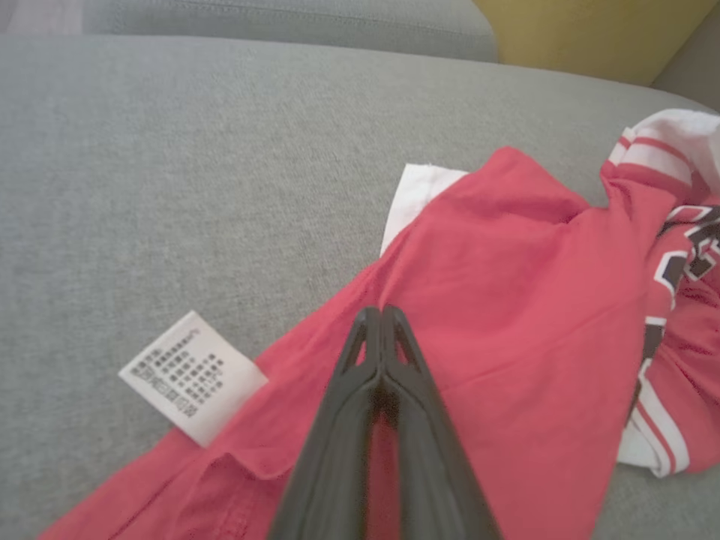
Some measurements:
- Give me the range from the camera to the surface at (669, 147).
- ~16.6 centimeters
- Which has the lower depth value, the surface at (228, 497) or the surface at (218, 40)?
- The surface at (228, 497)
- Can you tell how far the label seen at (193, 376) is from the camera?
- ~10.6 centimeters
